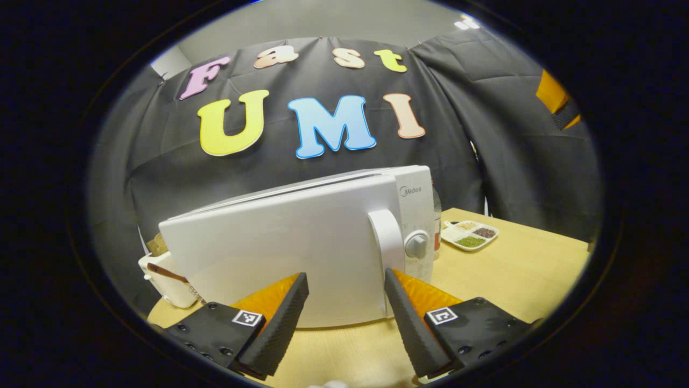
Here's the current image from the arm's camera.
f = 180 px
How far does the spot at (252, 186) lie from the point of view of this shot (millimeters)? 588
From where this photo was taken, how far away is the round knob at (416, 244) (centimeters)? 22.6
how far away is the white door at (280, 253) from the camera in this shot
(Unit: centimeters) 16.3
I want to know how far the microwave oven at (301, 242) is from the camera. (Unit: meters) 0.163
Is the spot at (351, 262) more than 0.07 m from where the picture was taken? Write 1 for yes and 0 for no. 1
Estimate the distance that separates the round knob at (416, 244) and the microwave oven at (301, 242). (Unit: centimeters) 16.4
